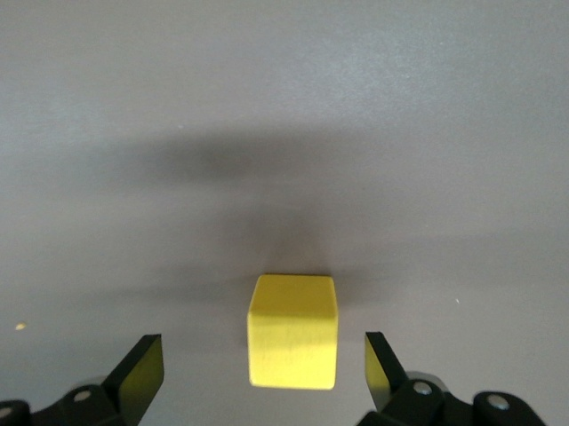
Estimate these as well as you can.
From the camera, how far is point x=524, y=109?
Point x=524, y=109 has a depth from the camera of 19.6 cm.
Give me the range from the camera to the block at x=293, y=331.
From where the picture was taken, the block at x=293, y=331 is about 19.0 cm away.
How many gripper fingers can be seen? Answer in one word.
Two
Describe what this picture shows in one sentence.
A yellow block sits on a plain grey surface, with the two black gripper fingers on either side of it at the bottom of the view.
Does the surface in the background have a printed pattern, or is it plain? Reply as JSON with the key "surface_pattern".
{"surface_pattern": "plain"}
